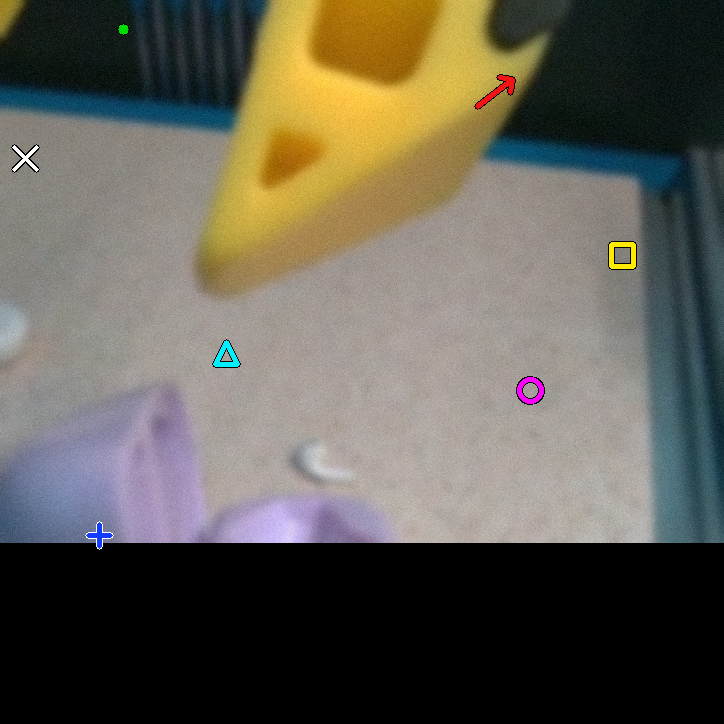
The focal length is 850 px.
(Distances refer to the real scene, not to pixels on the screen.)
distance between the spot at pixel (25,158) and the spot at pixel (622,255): 470 mm.
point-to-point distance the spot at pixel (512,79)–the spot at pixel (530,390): 407 mm.
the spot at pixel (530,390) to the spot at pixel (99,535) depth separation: 409 mm.
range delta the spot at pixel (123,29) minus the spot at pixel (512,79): 698 mm.
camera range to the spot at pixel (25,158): 694 mm.
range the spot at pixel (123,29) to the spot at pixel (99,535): 780 mm.
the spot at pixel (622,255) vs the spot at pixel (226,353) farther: The spot at pixel (622,255).
